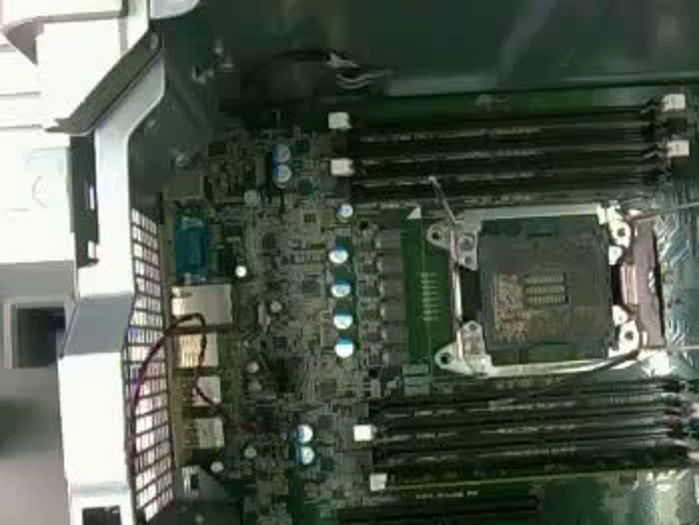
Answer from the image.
what is the distance from camera to the spot at pixel (493, 295) minus the distance to the spot at pixel (337, 9)
[1] 2.3 in
[2] 3.8 in
[3] 6.4 in
[4] 10.8 in
2
From the camera's point of view, is the socket at (539, 291) more than 30 in away?
[1] No
[2] Yes
1
what's the real distance the socket at (539, 291) to the spot at pixel (435, 337)
[1] 3.7 in
[2] 2.0 in
2
depth of the spot at pixel (227, 261)
[1] 14.1 in
[2] 27.4 in
1
Straight-line distance, the spot at pixel (493, 295) to the spot at pixel (469, 267)?
[1] 0.7 in
[2] 1.3 in
1
What distance separates the spot at pixel (49, 255) from the spot at pixel (227, 261)?
[1] 3.5 in
[2] 5.3 in
1
